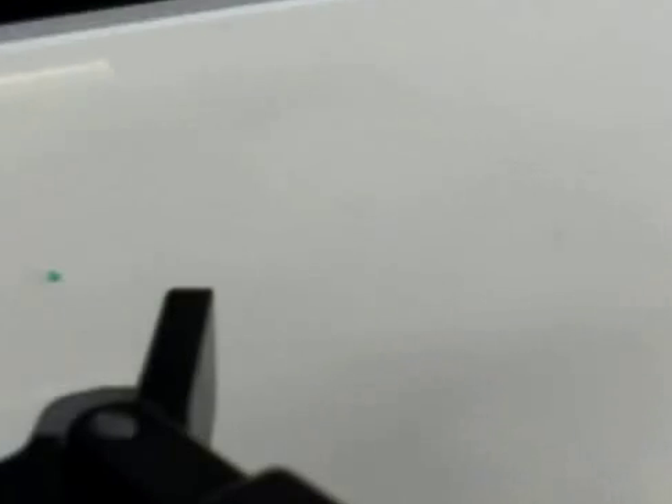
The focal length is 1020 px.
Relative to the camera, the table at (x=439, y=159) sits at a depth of 35.3 cm.
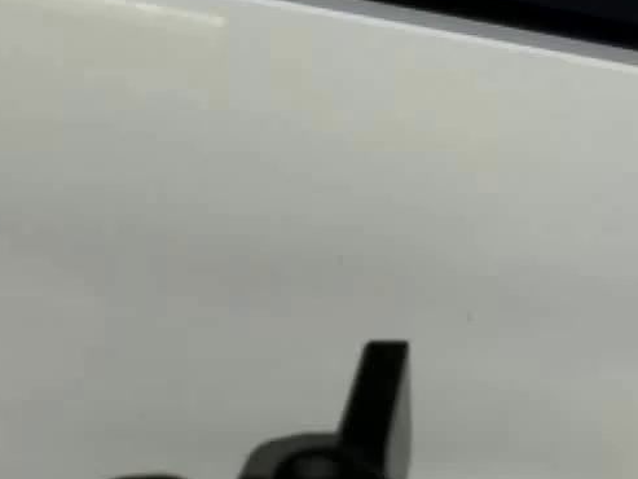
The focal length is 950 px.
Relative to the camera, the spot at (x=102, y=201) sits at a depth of 39.1 cm.
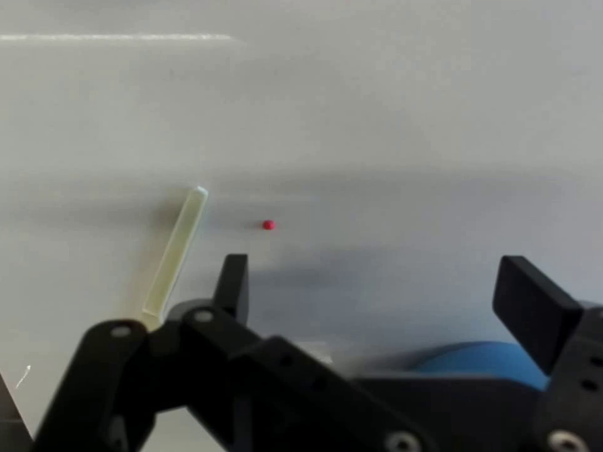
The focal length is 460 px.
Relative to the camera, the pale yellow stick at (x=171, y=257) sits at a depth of 22.8 cm.
